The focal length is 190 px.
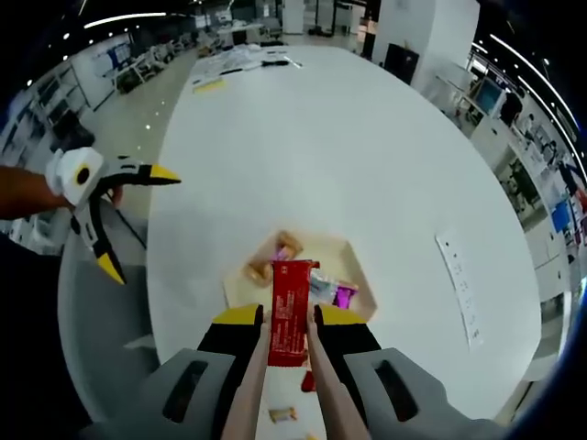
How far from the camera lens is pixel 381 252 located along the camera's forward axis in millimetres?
318

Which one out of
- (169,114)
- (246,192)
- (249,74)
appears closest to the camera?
(246,192)

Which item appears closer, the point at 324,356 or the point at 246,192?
the point at 324,356

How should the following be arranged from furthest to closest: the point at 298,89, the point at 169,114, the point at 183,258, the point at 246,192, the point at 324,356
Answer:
the point at 169,114 → the point at 298,89 → the point at 246,192 → the point at 183,258 → the point at 324,356

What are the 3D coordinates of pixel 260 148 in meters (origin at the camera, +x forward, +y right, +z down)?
(0.435, -0.070, -0.174)

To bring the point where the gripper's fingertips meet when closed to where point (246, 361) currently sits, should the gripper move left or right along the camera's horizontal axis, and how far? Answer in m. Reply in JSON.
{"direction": "left", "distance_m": 0.027}

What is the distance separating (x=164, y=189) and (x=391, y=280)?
505 millimetres

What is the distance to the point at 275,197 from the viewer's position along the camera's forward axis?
1.209ft

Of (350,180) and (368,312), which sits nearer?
(368,312)

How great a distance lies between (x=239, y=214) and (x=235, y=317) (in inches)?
11.02

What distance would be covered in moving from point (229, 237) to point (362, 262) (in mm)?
233

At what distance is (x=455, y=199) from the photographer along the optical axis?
38.1 centimetres

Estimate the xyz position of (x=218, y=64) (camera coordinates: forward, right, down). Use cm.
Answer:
(77.4, -40.3, -88.5)

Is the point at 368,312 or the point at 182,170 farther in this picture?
the point at 182,170

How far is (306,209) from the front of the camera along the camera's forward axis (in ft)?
1.170

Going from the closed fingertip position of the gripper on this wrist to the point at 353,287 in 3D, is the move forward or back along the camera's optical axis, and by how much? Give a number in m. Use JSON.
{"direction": "forward", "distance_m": 0.145}

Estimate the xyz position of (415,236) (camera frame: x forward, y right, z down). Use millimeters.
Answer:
(333, 251, 29)

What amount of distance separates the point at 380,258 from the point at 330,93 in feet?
1.970

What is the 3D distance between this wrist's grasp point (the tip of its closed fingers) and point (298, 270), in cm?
2.2

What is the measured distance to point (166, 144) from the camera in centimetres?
46.0

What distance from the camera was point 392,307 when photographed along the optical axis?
27.1 cm

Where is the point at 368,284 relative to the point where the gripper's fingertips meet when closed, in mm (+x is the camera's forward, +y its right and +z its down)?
(131, 103, 37)

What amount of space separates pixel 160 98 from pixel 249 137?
347.4 cm

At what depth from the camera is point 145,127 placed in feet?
6.210

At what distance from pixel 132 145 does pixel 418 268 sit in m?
2.873

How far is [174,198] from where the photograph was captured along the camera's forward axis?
36.7 centimetres

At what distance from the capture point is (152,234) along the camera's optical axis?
1.073 ft
